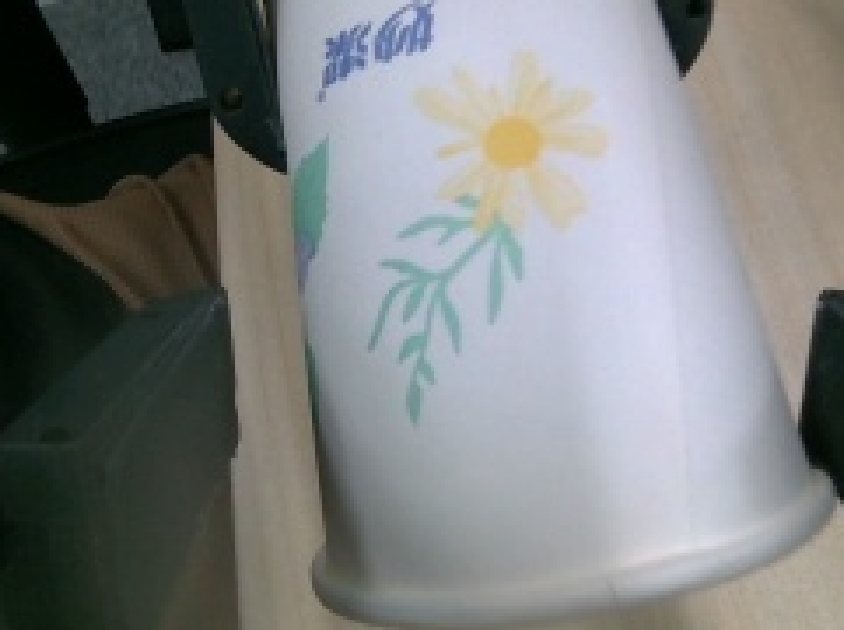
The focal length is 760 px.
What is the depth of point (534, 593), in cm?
7.1
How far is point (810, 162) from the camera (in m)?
0.20
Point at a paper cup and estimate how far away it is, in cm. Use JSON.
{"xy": [562, 463], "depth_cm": 7.1}
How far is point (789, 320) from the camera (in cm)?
17.8
